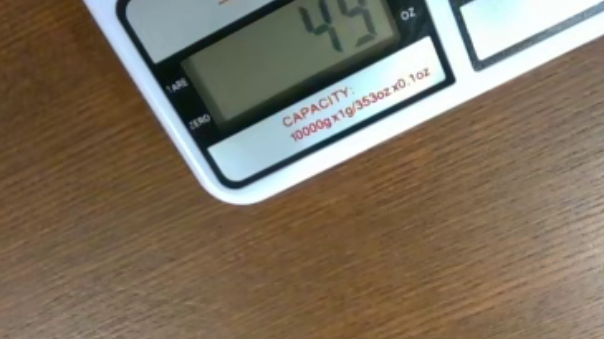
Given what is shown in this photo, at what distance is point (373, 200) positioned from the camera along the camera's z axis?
0.17 meters

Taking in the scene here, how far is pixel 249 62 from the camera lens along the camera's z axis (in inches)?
5.46

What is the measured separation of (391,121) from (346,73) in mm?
18

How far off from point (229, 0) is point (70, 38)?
0.05 m

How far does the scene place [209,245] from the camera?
0.17 meters

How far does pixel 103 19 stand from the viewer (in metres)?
0.13

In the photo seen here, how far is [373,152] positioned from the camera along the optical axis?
0.16 metres

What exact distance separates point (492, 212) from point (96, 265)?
127mm

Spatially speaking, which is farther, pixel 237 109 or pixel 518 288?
pixel 518 288

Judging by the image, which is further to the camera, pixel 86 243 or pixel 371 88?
pixel 86 243

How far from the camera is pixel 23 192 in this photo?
0.17m

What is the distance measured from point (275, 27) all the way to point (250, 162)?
0.04m

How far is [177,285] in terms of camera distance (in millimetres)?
175

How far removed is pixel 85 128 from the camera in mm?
163

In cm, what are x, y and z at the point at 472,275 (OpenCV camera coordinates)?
(5.6, 3.5, 17.1)

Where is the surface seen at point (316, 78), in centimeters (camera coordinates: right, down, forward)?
(0.4, -2.3, 14.1)

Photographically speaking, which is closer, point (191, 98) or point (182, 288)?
point (191, 98)

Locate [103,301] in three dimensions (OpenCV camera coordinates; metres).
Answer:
(-0.065, 0.044, 0.177)

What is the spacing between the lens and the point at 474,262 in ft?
0.56

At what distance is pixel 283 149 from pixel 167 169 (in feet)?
0.13

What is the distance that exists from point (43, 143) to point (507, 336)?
0.16m
